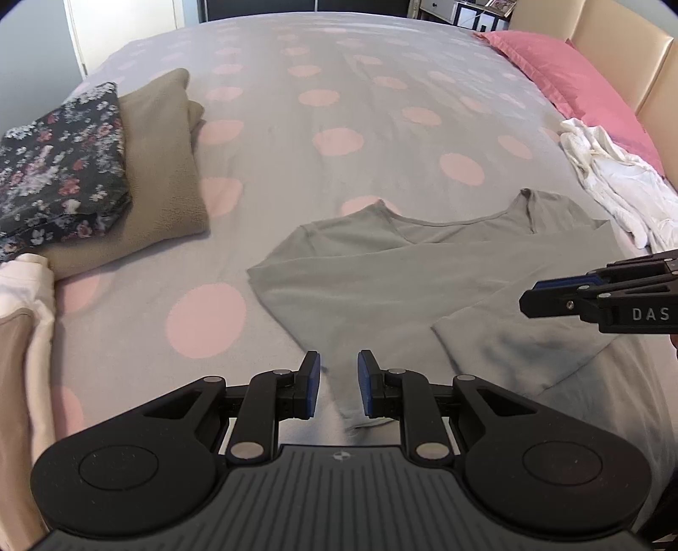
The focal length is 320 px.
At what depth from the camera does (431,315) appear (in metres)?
0.285

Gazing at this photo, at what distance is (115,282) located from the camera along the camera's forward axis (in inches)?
10.54

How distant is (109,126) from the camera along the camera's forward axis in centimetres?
26.7

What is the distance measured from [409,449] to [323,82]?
65.0 cm

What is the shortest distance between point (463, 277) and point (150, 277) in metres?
0.317

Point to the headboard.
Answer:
(614,55)

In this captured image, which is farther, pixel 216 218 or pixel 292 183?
pixel 292 183

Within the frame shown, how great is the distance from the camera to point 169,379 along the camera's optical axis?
0.747 feet

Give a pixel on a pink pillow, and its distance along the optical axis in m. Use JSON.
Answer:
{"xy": [572, 77], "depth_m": 0.668}

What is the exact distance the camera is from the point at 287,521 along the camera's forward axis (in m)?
0.042

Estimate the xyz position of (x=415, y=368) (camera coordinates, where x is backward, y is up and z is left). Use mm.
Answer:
(-249, -70, -61)

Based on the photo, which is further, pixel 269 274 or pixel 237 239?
pixel 237 239

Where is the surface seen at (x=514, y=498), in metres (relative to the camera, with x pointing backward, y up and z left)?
(-0.042, -0.040, -0.032)

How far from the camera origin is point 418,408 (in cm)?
8.0

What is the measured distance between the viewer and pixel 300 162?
0.385 meters

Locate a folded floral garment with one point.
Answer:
(59,170)

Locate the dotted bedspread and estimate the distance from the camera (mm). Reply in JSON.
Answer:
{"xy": [340, 106], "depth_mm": 483}

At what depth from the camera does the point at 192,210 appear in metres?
0.277

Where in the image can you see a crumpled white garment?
(614, 182)

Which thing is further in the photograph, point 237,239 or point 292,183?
point 292,183

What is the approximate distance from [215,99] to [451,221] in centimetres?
46.7

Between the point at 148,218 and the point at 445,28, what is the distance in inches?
61.11
